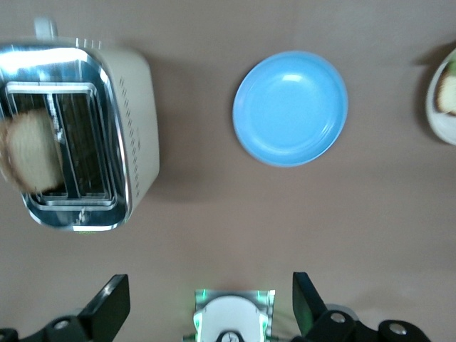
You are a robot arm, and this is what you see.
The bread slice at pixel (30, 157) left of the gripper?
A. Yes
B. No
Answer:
A
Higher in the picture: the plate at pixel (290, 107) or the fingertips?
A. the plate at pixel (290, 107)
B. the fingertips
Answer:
A
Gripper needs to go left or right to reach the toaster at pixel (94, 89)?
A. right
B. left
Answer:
B
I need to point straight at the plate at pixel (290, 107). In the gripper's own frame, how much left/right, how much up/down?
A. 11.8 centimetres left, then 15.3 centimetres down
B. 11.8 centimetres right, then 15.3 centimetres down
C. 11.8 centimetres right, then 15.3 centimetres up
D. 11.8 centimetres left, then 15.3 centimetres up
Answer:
C
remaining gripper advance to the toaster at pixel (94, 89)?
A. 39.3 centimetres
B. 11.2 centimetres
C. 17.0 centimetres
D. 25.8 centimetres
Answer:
C
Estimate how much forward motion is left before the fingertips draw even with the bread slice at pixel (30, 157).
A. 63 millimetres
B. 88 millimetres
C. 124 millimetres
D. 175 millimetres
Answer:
D
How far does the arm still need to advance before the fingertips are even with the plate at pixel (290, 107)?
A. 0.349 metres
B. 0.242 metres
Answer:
A
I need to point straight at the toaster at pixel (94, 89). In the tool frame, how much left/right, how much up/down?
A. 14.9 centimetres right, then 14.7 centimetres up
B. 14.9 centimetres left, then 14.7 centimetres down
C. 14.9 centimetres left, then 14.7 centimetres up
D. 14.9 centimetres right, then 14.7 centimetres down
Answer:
C
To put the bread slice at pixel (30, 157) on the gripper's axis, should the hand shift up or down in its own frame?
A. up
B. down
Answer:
A
